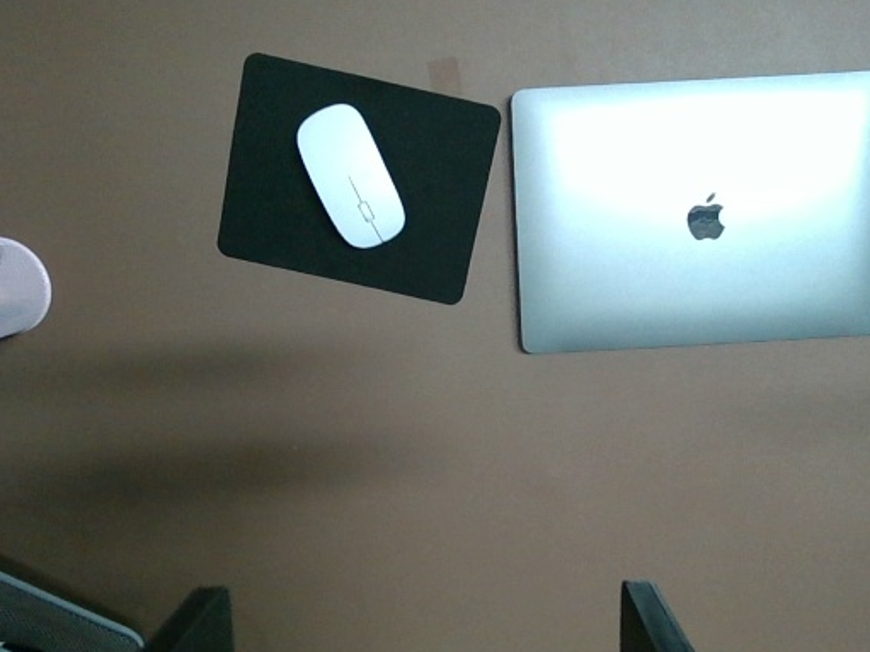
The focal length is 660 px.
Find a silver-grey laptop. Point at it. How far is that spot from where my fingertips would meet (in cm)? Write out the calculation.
Where the fingertips would meet: pixel (430, 598), depth ≈ 16.4 cm
Silver-grey laptop: pixel (695, 213), depth ≈ 53.1 cm
Ahead = object depth - fingertip depth = 53.1 - 16.4 = 36.7 cm
Right of the fingertips ≈ 19.1 cm
Down from the fingertips ≈ -17.2 cm
Distance = √(ahead² + right² + down²) = √(36.7² + 19.1² + (-17.2)²) = 44.8 cm
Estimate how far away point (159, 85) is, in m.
0.516
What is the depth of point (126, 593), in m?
0.602
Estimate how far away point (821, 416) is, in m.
0.572
